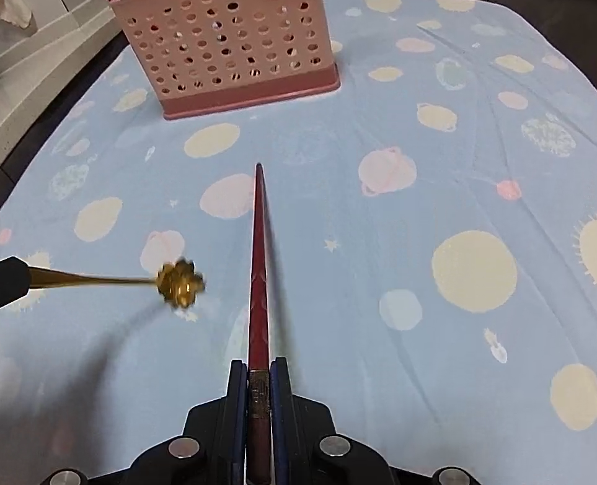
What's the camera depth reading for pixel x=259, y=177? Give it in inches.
Estimated at 10.8 inches.

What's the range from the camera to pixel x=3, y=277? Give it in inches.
5.0 inches.

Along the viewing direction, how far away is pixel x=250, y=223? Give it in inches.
9.9 inches, roughly.

